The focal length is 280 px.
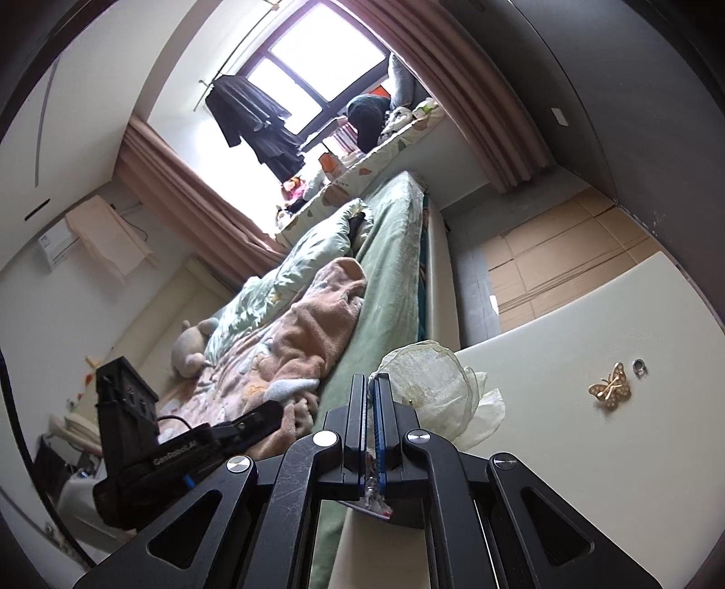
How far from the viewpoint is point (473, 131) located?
113.3 centimetres

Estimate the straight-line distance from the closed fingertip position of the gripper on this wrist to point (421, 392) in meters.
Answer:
0.03

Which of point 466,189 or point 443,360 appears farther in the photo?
point 466,189

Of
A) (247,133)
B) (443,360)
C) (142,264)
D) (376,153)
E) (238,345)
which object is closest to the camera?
(443,360)

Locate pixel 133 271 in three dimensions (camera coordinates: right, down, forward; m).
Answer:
(-1.978, -0.345, 1.736)

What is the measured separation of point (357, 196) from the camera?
166.2 cm

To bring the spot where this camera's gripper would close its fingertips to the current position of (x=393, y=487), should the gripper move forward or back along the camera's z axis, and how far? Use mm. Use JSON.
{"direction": "back", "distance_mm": 63}

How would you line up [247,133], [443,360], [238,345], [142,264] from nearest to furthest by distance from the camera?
1. [443,360]
2. [238,345]
3. [247,133]
4. [142,264]

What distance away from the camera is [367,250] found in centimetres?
88.3

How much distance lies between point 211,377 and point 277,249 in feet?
3.90

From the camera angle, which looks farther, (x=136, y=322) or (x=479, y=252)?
(x=136, y=322)

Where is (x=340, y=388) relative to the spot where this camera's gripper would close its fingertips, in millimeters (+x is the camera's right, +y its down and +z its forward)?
(-47, 92, 334)

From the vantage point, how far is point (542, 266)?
0.89 m

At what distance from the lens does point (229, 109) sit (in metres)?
1.54

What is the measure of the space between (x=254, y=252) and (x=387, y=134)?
1.27 metres

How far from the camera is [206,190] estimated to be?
1704 millimetres

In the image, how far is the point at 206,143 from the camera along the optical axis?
1.85 meters

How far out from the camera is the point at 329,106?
2.04m

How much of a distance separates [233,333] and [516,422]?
1.29m

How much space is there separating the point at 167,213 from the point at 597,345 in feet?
8.65

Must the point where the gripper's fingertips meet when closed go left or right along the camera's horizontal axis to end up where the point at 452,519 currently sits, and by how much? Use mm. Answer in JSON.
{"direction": "right", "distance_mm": 18}

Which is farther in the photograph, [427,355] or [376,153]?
[376,153]

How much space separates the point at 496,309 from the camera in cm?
93.6

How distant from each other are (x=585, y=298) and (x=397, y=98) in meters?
1.78

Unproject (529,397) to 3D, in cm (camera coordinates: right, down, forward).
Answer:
(15.9, 8.3, 23.0)

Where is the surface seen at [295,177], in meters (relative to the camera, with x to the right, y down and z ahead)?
(-0.682, -1.289, 2.401)

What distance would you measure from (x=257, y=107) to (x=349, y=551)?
248.1 centimetres
